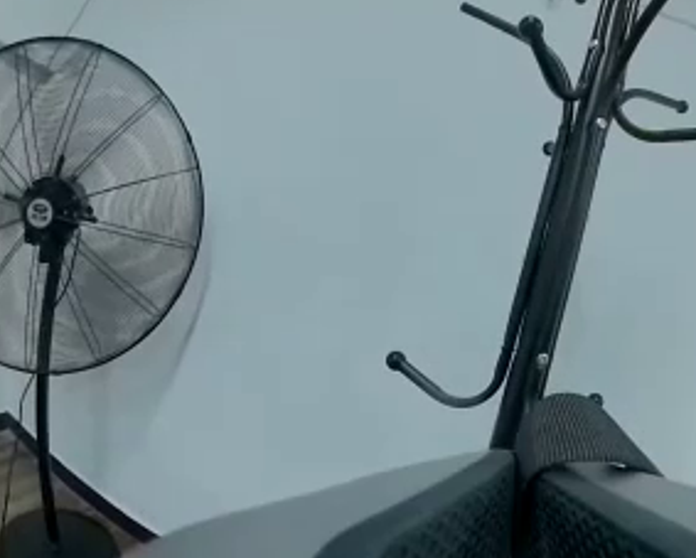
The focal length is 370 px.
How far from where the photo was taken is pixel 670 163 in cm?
74.9

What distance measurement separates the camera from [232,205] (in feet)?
3.928

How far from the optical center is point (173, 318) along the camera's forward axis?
1.274 meters

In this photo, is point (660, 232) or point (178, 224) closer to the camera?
point (660, 232)

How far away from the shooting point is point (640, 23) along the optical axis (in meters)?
0.259

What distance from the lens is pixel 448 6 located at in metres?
1.021

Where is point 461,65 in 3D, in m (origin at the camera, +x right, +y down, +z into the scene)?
(0.288, -0.640, 0.983)

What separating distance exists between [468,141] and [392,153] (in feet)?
0.706

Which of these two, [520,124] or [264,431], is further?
[264,431]

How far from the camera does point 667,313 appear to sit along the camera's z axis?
736 mm

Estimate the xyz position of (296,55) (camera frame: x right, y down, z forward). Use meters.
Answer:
(-0.212, -0.715, 1.183)

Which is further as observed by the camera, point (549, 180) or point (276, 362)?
point (276, 362)

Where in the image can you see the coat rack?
(552, 237)

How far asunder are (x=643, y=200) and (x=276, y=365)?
3.755 feet

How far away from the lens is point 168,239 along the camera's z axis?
1.219 m

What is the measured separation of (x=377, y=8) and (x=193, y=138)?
734mm

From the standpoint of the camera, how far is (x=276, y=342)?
3.689 feet

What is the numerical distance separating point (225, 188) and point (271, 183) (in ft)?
0.543
